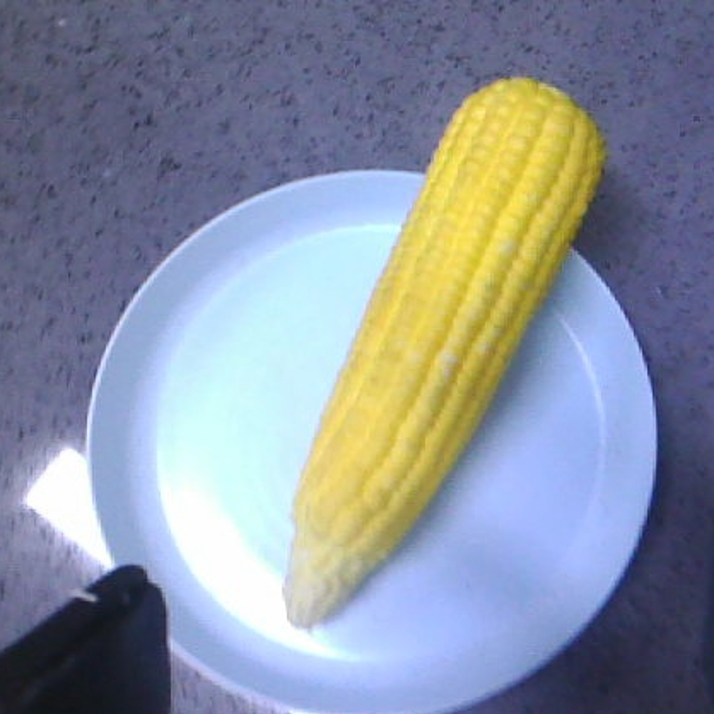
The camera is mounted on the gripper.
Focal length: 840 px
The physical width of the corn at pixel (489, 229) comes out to 0.045 meters.
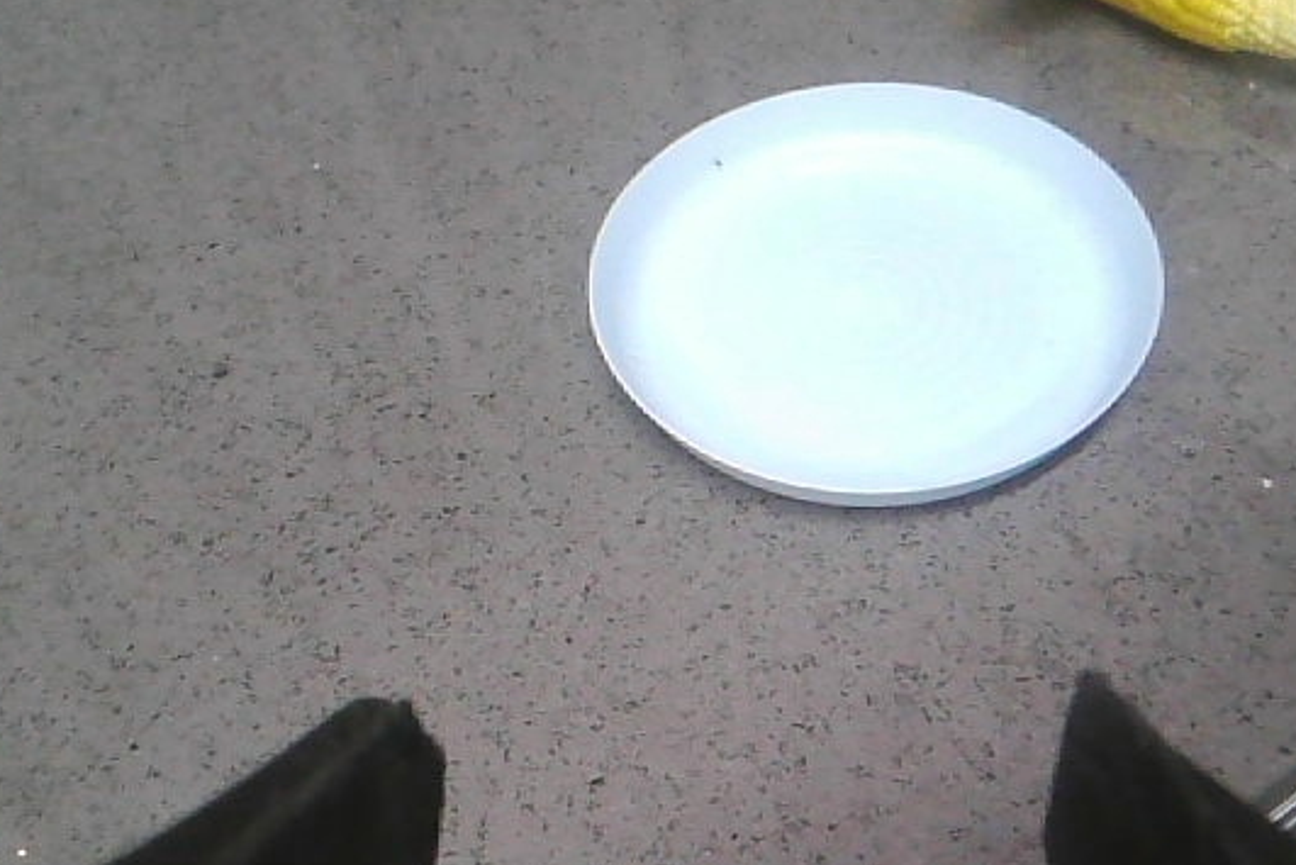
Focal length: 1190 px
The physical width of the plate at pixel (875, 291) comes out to 0.180 meters.
